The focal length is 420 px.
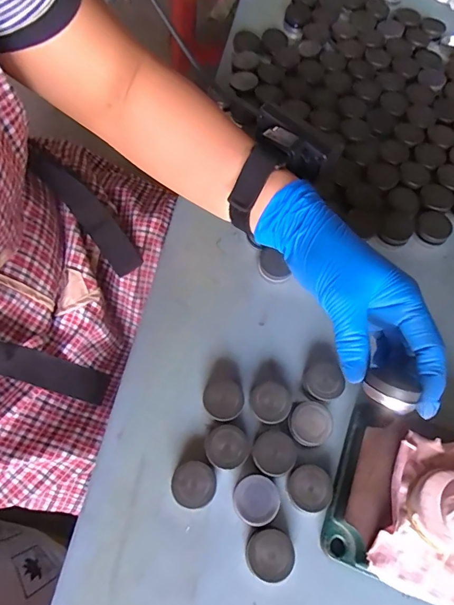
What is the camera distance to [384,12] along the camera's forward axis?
0.544 m

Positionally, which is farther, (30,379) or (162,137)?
(30,379)

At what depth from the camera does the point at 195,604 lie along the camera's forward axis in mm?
287

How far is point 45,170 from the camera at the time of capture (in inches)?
16.74

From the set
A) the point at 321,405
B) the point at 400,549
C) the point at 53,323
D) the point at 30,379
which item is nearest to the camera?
the point at 400,549

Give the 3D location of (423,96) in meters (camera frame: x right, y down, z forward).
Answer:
(0.228, -0.239, 0.486)

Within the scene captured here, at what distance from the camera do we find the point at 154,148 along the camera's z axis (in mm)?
349

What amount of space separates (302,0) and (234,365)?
0.507 meters

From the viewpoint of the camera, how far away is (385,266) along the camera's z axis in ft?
0.912

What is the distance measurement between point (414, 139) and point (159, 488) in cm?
43.3

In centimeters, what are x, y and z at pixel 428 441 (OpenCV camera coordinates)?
(14.4, 9.9, 29.9)

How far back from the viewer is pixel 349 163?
1.432 feet

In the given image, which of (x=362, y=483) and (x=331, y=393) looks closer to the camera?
(x=362, y=483)

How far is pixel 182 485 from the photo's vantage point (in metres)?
0.307

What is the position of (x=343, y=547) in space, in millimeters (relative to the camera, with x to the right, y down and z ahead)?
(84, 177, 302)

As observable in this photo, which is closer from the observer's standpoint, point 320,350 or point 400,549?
point 400,549

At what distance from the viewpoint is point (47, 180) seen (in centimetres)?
43.0

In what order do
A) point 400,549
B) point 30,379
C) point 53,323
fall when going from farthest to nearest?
point 53,323 → point 30,379 → point 400,549

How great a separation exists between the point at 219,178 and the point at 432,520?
0.282 m

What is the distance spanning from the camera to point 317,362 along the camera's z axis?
0.356 metres

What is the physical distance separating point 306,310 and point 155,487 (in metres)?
0.195

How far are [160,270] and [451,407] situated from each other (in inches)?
11.02

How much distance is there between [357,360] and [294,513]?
0.440 feet
